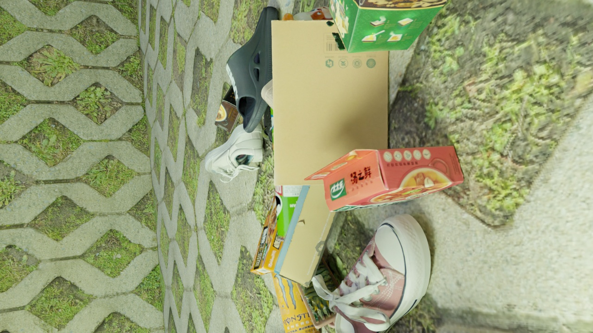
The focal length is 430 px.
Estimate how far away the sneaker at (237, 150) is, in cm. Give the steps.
Edges: (209, 172), (260, 125)
Physical size across the line of sight ≈ 15.9 cm
Apparent size = √((260 − 209)² + (172 − 125)²) = 69 px
Depth = focal length × physical size ÷ apparent size = 430 × 15.9 ÷ 69 = 99.1 cm
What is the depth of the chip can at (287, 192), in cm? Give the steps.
Edges: (271, 109), (277, 244)
Physical size across the line of sight ≈ 22.8 cm
Apparent size = √((277 − 271)² + (244 − 109)²) = 135 px
Depth = focal length × physical size ÷ apparent size = 430 × 22.8 ÷ 135 = 72.6 cm
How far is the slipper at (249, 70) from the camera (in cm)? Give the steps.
Edges: (263, 7), (249, 133)
Physical size across the line of sight ≈ 23.3 cm
Apparent size = √((263 − 249)² + (133 − 7)²) = 127 px
Depth = focal length × physical size ÷ apparent size = 430 × 23.3 ÷ 127 = 78.9 cm
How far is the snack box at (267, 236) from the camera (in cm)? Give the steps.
Edges: (279, 198), (257, 274)
Physical size across the line of sight ≈ 14.7 cm
Apparent size = √((279 − 257)² + (274 − 198)²) = 79 px
Depth = focal length × physical size ÷ apparent size = 430 × 14.7 ÷ 79 = 80.0 cm
